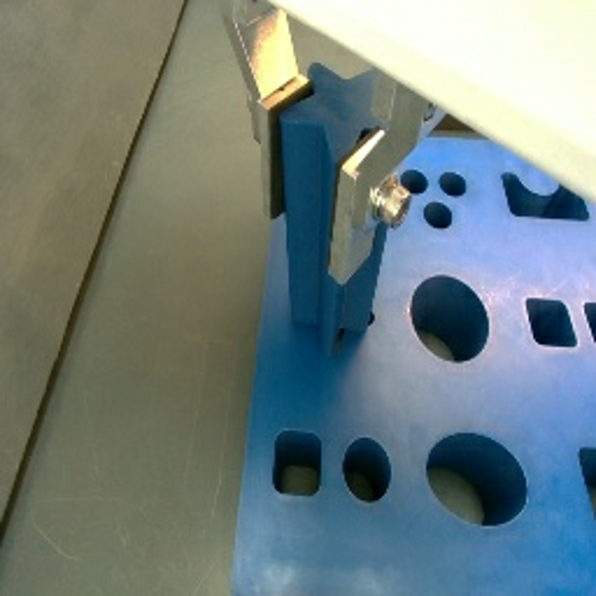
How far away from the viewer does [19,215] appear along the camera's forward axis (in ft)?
0.842

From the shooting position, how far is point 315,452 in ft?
0.650

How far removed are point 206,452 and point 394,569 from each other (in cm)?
12.4

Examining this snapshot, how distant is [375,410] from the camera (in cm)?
18.6

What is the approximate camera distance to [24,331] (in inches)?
9.54

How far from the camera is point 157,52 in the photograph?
0.409m

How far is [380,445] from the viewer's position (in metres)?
0.179

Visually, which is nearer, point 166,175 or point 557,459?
point 557,459

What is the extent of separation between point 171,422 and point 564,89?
0.234 metres

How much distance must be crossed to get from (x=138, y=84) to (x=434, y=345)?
34.3 centimetres

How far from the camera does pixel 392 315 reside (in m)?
0.208

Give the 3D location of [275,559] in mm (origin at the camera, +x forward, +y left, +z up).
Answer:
(159, 7, -86)

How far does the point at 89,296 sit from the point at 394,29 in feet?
0.910

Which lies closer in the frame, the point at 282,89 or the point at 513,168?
the point at 282,89

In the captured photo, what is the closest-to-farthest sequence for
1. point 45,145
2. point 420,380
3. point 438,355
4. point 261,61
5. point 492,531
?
point 261,61 < point 492,531 < point 420,380 < point 438,355 < point 45,145

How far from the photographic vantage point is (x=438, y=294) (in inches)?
8.98

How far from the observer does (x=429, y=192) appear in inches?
9.75

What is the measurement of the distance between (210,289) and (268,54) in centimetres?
17.7

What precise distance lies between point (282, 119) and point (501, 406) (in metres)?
0.152

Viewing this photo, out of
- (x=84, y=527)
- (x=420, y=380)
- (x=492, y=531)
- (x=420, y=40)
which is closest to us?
(x=420, y=40)

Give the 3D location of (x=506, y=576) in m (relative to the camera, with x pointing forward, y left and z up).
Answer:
(0.153, -0.091, -0.088)

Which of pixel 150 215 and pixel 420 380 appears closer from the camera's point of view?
pixel 420 380

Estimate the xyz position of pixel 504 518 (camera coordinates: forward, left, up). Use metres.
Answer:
(0.180, -0.106, -0.081)
